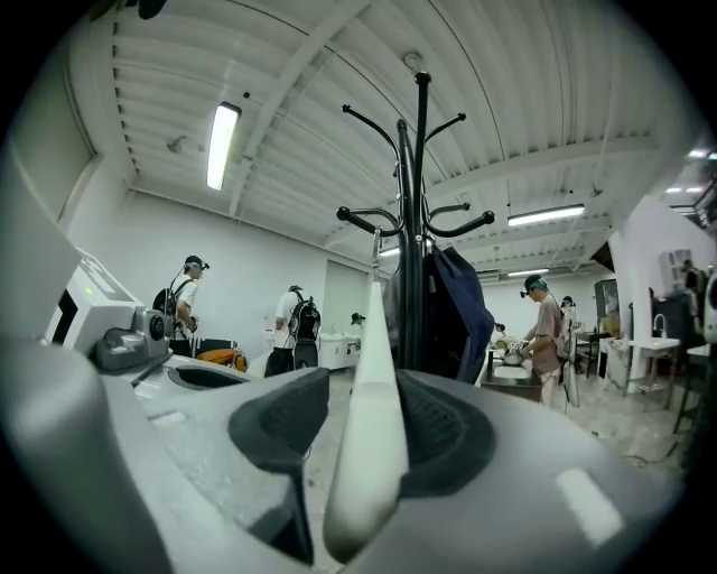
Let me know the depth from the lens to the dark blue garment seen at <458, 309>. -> 20.6 centimetres.
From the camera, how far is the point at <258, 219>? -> 268.2 centimetres.
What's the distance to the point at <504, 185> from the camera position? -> 160.8 centimetres.
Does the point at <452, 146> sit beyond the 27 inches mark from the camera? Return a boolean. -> True
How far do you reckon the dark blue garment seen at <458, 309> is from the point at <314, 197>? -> 270.8 centimetres.
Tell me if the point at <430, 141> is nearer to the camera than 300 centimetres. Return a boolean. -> True
